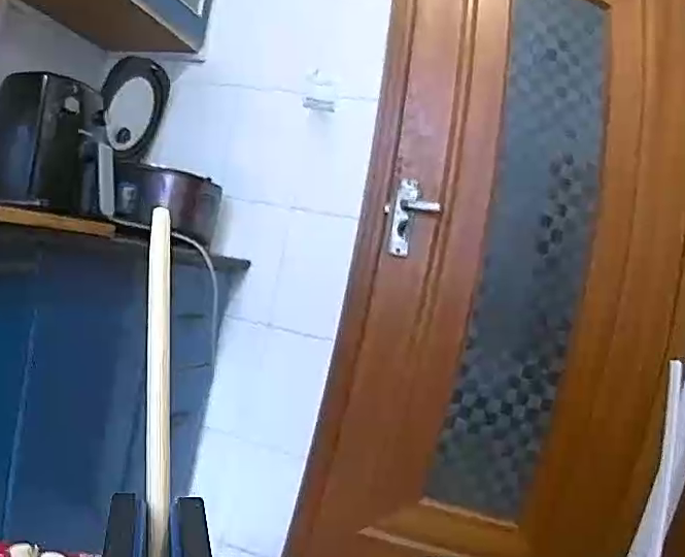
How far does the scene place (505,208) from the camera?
1.46 metres

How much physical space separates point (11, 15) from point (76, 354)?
0.85 meters

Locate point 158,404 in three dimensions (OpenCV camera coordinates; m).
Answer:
(-0.039, 0.027, 0.129)

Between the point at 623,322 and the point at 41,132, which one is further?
the point at 623,322

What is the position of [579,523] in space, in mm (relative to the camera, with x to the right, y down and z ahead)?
(607, 555, 1395)

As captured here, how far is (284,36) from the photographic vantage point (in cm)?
157.2

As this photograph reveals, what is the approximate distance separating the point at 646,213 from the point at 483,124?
44.2cm

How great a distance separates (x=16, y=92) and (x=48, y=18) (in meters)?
0.42

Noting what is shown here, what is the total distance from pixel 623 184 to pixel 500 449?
0.69 metres

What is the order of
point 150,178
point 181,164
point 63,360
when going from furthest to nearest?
1. point 181,164
2. point 150,178
3. point 63,360

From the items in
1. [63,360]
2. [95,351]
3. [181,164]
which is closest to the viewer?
[63,360]

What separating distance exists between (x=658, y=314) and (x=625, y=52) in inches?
24.52

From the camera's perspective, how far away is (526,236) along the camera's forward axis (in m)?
1.45

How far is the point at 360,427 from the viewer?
4.849 feet

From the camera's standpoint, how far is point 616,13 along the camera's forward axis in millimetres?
1421

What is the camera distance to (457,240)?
1465 mm

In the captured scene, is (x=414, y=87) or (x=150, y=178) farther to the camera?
(x=414, y=87)

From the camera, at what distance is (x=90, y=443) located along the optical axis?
3.375ft

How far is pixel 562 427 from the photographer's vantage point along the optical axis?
4.660 ft

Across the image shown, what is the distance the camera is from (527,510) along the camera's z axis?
1423 millimetres

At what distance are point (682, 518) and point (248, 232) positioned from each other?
1250mm

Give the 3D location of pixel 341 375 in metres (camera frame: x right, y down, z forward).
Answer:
(0.000, 0.227, 1.492)

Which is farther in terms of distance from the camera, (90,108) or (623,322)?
(623,322)
